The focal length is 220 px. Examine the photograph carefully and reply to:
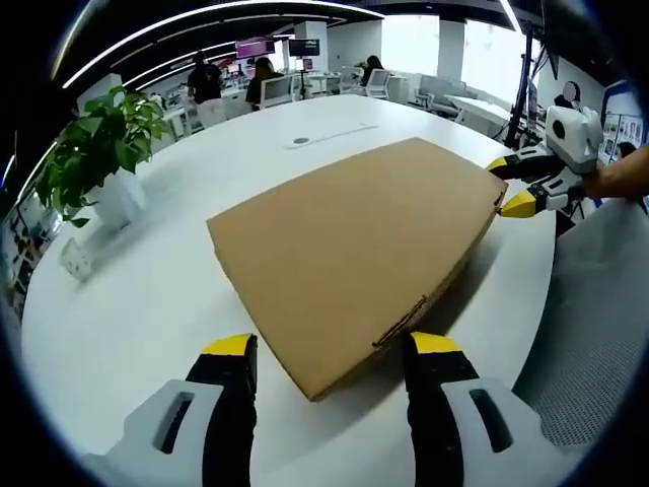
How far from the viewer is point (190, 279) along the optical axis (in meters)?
0.227

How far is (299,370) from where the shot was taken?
0.272ft

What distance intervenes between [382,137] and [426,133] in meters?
0.173

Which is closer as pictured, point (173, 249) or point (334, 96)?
point (173, 249)

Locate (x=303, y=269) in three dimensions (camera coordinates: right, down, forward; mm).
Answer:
(-16, 15, 119)

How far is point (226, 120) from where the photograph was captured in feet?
7.484

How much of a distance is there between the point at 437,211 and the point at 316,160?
32.0cm

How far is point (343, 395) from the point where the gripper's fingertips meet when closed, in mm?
82

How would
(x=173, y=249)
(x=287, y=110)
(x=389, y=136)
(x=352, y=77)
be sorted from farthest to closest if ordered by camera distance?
(x=352, y=77) → (x=287, y=110) → (x=389, y=136) → (x=173, y=249)

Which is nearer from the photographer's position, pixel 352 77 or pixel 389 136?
pixel 389 136

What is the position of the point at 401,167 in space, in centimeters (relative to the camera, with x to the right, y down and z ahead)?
(6.8, -7.3, 19.5)

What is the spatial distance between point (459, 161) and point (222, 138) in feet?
2.291

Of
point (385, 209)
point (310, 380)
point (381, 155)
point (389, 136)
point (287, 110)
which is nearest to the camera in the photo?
point (310, 380)

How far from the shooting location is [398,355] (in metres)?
0.167

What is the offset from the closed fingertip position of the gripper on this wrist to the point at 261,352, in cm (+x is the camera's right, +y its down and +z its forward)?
(-6.3, 5.2, 4.8)

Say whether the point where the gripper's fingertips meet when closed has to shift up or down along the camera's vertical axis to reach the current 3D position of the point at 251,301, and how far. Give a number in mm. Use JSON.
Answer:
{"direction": "up", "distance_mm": 18}

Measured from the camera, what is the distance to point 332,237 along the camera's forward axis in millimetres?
134

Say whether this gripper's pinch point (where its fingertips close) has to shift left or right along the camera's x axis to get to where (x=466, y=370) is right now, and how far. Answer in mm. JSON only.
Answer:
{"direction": "right", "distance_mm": 60}

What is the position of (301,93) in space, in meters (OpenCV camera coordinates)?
(-0.595, -2.911, 3.469)

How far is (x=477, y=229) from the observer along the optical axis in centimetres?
13.9

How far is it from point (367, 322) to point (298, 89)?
4.532m

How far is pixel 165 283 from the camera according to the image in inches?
8.73

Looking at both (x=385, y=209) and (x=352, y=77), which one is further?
(x=352, y=77)

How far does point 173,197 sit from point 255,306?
419mm

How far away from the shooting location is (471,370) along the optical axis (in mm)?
64

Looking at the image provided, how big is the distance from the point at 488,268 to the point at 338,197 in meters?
0.219

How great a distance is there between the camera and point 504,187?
190mm
